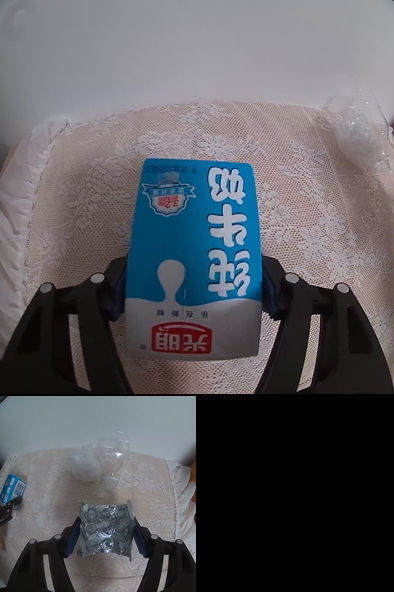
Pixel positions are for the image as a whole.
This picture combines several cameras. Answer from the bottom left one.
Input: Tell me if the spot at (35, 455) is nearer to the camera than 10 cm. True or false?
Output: false
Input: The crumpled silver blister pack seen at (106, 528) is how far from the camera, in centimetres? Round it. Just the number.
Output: 10
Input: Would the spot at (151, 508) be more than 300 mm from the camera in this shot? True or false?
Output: false
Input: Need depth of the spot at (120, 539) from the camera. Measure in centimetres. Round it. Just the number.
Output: 9
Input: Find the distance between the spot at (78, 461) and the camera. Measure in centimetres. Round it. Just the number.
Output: 11
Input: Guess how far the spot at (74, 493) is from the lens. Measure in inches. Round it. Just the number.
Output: 7
